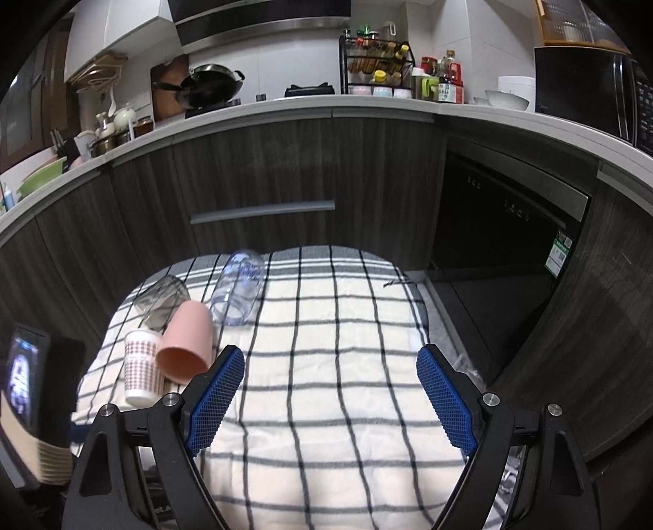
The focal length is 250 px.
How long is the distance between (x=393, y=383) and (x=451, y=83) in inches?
38.75

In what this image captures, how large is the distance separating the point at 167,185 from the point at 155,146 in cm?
17.5

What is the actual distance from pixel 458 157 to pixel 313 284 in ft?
2.119

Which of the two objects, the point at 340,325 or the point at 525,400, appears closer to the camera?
the point at 340,325

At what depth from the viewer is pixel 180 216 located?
878 millimetres

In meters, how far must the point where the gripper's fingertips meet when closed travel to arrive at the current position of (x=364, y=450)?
0.165

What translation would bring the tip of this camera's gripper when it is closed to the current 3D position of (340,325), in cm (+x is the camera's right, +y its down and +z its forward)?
(1.4, 2.9, 23.0)

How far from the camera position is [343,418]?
9.65 inches

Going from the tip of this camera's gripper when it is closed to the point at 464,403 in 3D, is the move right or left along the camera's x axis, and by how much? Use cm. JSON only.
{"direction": "right", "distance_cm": 4.4}

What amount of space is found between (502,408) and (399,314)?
0.312 m

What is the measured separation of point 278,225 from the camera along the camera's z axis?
938mm

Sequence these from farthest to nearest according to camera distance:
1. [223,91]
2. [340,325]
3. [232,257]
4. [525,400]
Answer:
1. [223,91]
2. [525,400]
3. [232,257]
4. [340,325]

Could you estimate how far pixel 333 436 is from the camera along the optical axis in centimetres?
22.9

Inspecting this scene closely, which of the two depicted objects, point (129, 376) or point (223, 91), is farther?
point (223, 91)

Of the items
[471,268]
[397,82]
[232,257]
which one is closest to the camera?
[232,257]

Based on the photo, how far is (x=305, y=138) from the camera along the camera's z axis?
74.4 cm

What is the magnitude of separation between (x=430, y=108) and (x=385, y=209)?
42.9 cm

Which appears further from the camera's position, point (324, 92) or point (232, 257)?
point (324, 92)

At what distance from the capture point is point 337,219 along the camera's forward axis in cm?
94.1

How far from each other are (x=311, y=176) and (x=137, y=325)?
712 millimetres

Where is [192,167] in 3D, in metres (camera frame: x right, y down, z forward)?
(-0.511, -0.418, 0.764)

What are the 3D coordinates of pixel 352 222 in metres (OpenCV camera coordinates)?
(0.085, -0.223, 0.949)

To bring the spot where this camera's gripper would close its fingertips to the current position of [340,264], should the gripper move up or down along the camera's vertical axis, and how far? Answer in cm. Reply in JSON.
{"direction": "up", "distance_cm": 6.7}

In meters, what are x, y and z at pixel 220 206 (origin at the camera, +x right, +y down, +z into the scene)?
(-0.421, -0.284, 0.874)

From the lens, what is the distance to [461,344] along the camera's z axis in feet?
2.552

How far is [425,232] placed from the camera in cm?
98.0

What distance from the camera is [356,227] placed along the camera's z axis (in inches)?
37.89
